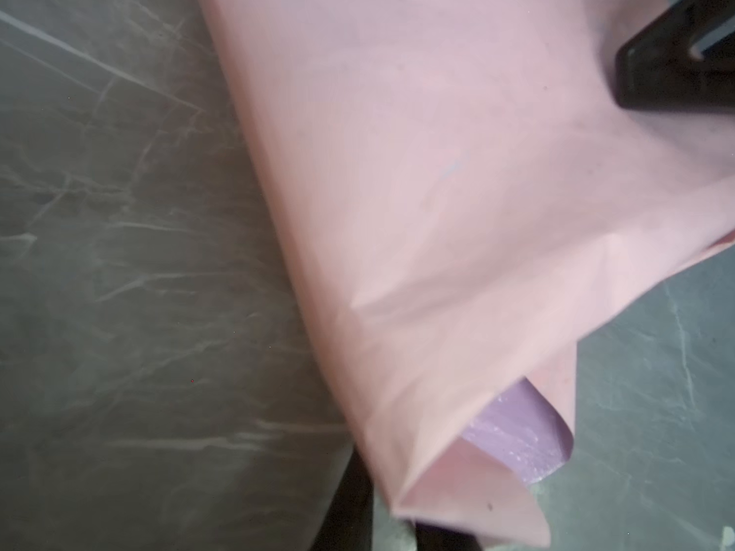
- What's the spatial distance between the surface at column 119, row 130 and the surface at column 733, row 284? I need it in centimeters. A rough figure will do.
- 33 centimeters.
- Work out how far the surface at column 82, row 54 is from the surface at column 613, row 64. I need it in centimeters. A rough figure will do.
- 19 centimeters.
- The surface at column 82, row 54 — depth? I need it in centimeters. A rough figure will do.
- 14 centimeters.
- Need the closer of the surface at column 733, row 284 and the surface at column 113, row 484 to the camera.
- The surface at column 113, row 484.
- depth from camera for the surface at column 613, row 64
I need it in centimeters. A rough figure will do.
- 9 centimeters.
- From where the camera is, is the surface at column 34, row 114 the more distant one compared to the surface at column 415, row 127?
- Yes.
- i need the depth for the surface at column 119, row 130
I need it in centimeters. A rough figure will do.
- 13 centimeters.
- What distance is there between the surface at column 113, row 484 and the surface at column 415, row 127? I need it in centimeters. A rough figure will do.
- 12 centimeters.
